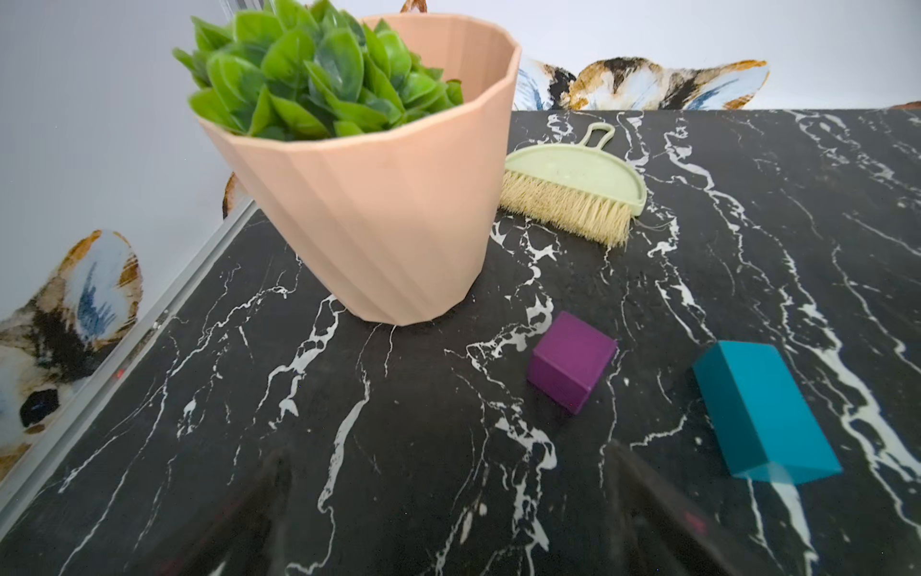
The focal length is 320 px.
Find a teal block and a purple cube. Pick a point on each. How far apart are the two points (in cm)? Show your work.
Teal block: at (761, 409), depth ≈ 13.4 cm
Purple cube: at (570, 362), depth ≈ 14.7 cm
Offset in the image plane ≈ 7.6 cm
Depth offset = 14.7 - 13.4 = 1.3 cm
Straight-line distance = √(offset in the image plane² + depth offset²) = √(7.6² + 1.3²) = 7.7 cm
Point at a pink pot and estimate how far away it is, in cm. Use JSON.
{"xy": [379, 224], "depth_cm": 12.3}
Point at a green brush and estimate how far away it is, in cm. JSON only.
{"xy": [573, 192], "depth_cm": 25.4}
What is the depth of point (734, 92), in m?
0.353
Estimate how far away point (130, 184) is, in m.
0.264
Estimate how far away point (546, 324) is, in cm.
19.5
